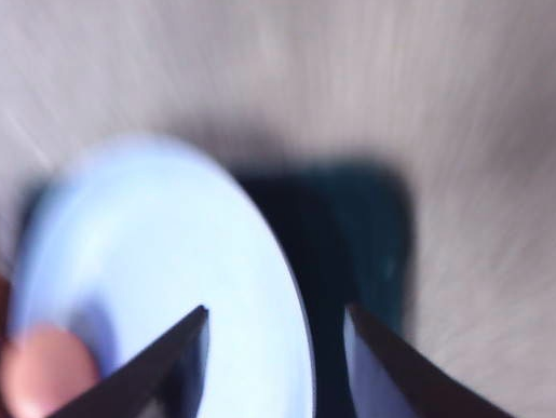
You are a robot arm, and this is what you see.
Where in the image can you see the plate? -> (160, 258)
